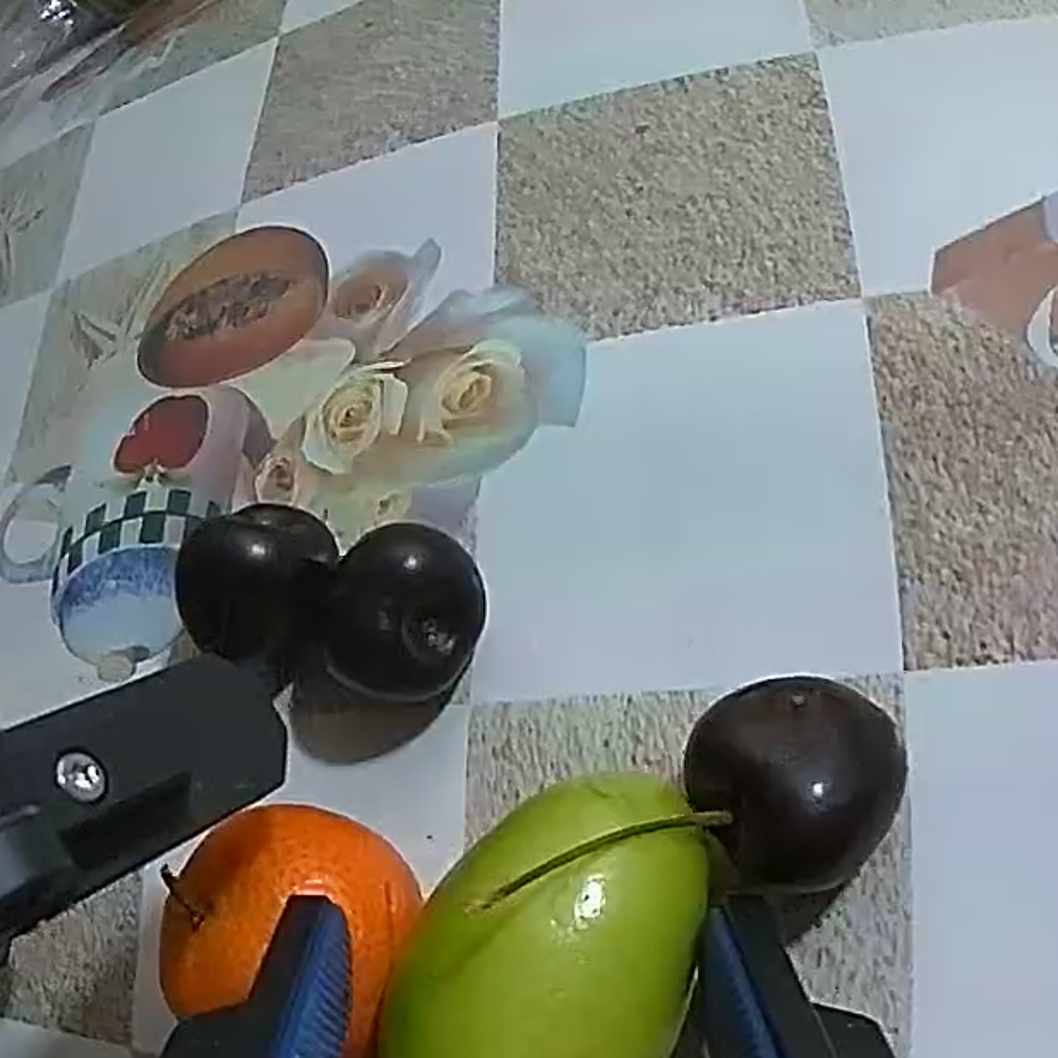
To fit around the dark plum, the fingers should spread 2.7 cm.
Seen from the camera, the green mango lies at a depth of 11.4 cm.
